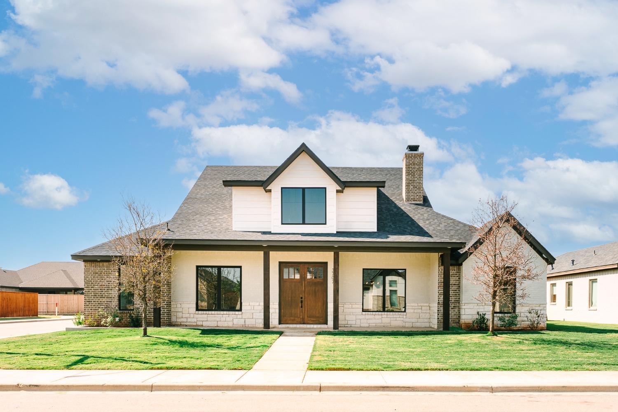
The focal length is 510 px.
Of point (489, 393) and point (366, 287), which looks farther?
point (366, 287)

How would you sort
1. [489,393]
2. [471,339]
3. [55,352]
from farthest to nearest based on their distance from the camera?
1. [471,339]
2. [55,352]
3. [489,393]

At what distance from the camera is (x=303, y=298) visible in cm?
2070

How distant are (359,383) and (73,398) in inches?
209

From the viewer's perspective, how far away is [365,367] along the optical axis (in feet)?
38.4

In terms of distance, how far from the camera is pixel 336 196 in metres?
21.3

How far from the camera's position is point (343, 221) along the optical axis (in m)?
21.3

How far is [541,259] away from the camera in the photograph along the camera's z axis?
1986cm

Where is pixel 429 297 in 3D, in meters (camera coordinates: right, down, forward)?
(4.93, 3.73, 20.95)

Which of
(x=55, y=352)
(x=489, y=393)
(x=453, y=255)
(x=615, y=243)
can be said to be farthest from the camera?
(x=615, y=243)

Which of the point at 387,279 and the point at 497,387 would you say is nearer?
the point at 497,387

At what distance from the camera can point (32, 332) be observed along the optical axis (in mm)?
20672

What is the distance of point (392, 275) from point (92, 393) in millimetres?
13713

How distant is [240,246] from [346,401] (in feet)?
37.0

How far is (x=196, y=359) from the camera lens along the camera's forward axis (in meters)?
12.6

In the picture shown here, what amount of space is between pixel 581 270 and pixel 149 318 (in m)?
22.9

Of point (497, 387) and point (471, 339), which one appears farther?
point (471, 339)

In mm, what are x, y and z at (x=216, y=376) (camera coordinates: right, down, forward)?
(-1923, 3566, 10695)

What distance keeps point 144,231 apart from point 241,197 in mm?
5194

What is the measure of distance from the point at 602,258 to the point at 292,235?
18.0m

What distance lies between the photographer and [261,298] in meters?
20.6

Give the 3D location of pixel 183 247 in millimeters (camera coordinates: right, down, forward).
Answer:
(-4837, 1591, 19688)

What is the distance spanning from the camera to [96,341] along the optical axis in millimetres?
15516
